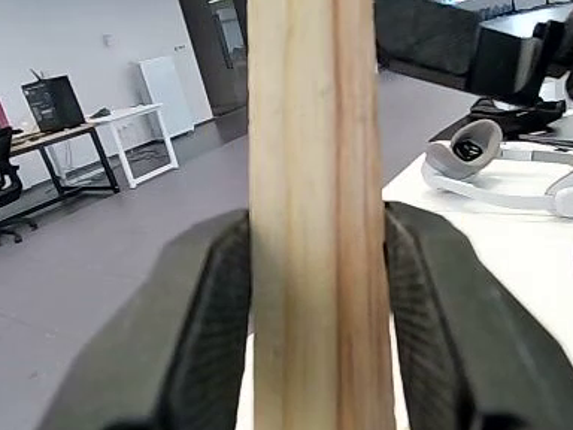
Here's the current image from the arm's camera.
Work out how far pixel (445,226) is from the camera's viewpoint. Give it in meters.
About 0.080 m.

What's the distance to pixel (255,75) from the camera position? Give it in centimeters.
That's 9.6 cm.

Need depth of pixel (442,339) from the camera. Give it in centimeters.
It's about 6.0 cm away.

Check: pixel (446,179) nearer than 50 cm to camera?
No.

